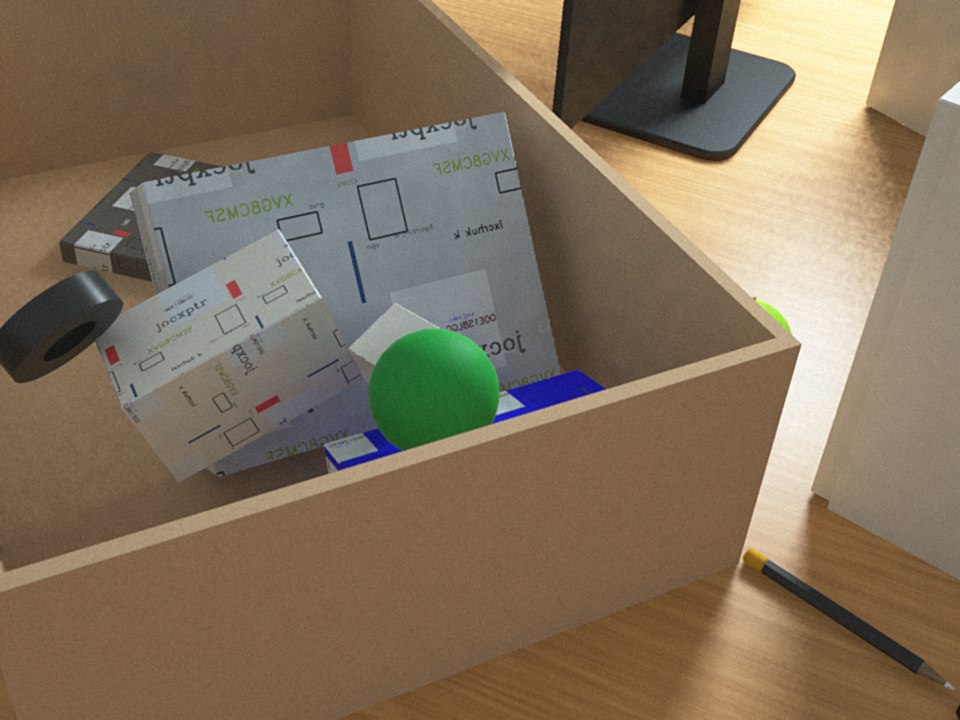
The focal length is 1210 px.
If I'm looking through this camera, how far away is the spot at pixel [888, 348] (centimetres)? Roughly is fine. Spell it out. Sixty-eight centimetres.
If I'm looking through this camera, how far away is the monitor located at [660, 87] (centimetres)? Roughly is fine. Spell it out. One hundred seventeen centimetres.
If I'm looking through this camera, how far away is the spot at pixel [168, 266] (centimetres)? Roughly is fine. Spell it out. Sixty-nine centimetres.
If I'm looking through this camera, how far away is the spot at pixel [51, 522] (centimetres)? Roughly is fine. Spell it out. Seventy-two centimetres.
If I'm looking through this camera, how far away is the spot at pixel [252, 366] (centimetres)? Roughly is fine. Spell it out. Sixty-four centimetres.
